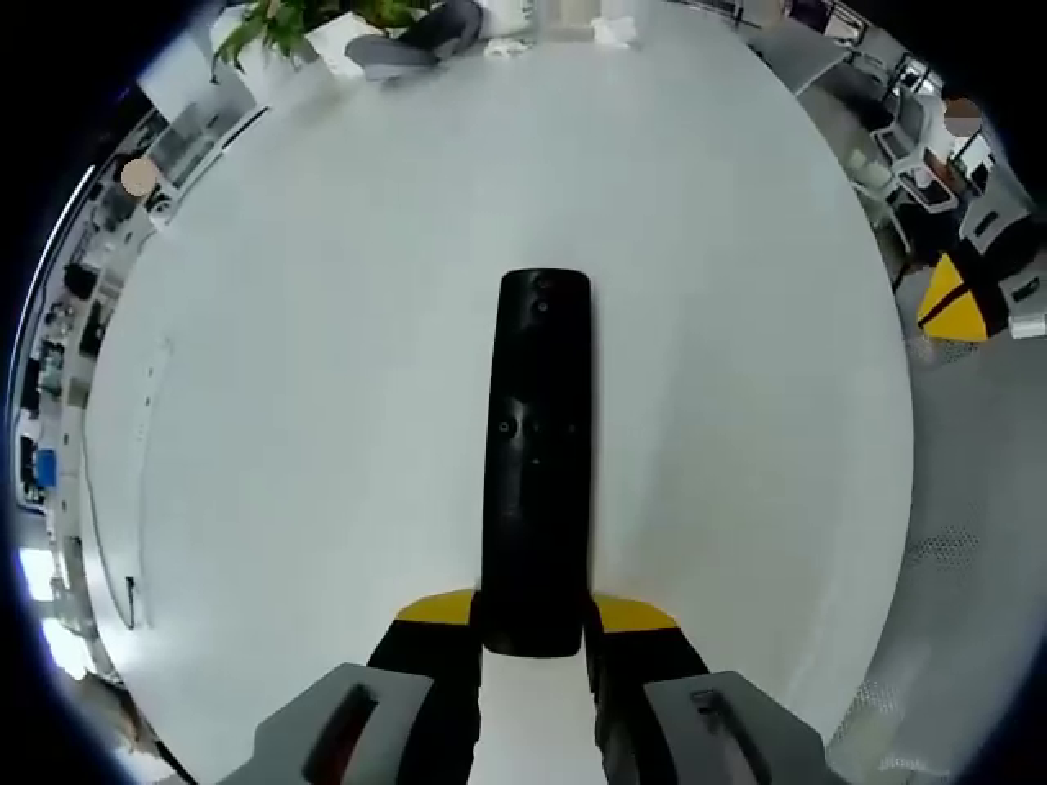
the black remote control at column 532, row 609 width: 3 centimeters.
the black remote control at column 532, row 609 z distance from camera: 10 centimeters.
